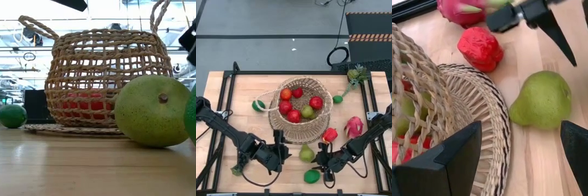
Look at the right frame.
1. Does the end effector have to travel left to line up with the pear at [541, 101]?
no
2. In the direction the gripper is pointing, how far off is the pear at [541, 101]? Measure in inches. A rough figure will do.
4 in
